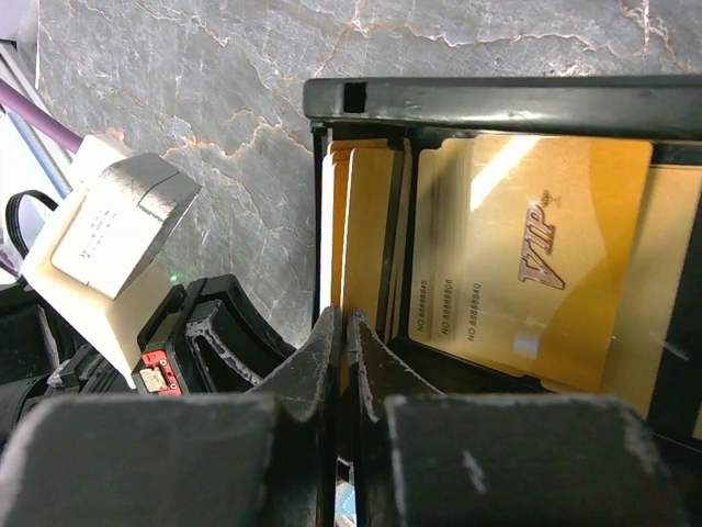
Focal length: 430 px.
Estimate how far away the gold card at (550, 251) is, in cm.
13.3
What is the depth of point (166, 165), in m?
0.157
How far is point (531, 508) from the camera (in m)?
0.029
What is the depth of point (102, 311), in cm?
14.1
